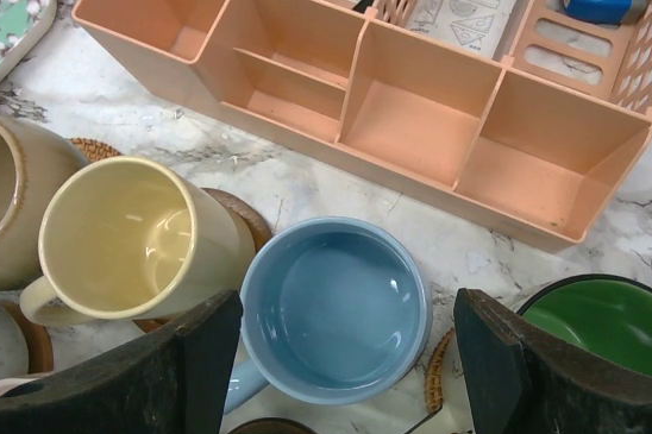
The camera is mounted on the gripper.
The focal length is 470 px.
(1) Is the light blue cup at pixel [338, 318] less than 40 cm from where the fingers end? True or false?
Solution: True.
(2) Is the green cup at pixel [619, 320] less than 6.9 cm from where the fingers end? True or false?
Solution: False.
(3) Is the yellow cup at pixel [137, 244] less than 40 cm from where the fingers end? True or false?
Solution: True.
